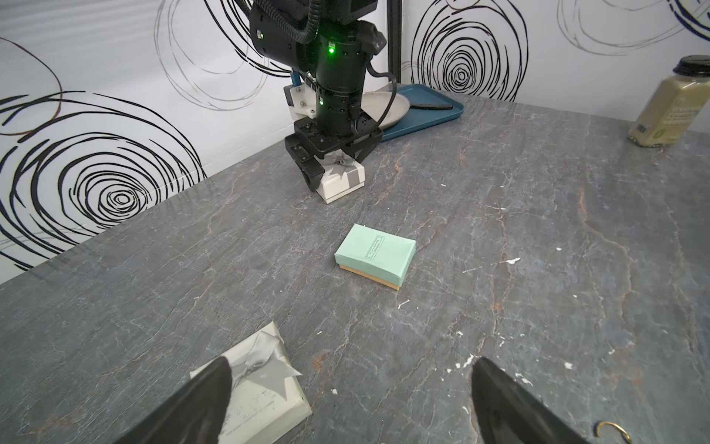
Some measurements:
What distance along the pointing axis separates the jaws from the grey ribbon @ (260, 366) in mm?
67 mm
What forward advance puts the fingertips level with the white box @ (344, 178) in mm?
313 mm
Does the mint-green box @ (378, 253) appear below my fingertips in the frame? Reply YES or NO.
NO
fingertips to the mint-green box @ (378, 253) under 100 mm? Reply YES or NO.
NO
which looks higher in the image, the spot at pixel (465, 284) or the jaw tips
the spot at pixel (465, 284)
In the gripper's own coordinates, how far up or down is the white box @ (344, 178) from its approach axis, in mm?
down 28 mm
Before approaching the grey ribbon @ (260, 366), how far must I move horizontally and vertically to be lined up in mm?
left 74 mm and down 96 mm
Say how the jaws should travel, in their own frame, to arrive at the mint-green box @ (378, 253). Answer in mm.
right 29 mm, down 66 mm and forward 172 mm
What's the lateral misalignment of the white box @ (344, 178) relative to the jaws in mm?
left 13 mm
